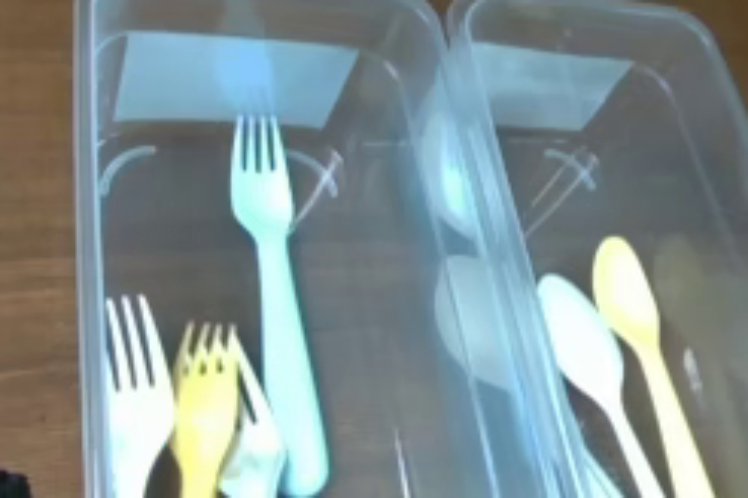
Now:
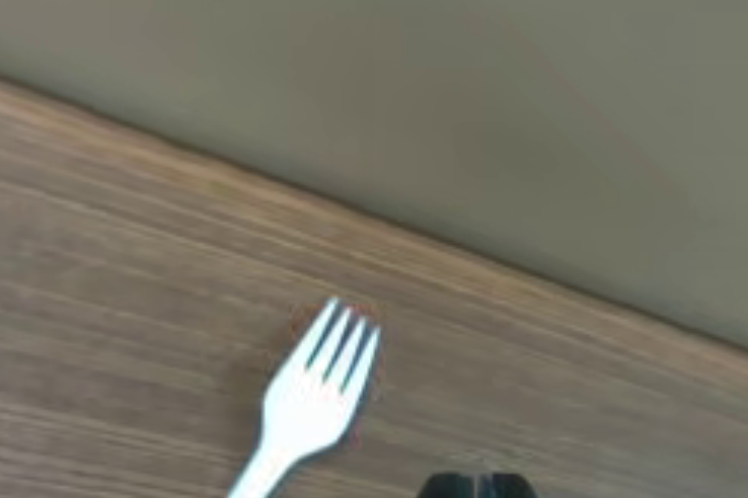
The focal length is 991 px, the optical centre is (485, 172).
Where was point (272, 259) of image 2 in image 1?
out of view
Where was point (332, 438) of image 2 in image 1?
out of view
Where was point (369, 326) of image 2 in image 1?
out of view
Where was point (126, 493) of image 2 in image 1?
out of view
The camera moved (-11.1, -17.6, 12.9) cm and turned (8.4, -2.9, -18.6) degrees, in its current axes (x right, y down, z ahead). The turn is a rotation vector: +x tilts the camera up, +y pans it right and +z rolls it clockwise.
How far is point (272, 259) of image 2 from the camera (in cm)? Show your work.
In image 1: out of view, so can't triangulate
Depth ≈ 34.2 cm
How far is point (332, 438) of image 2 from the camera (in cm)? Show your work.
In image 1: out of view, so can't triangulate
Depth ≈ 31.4 cm
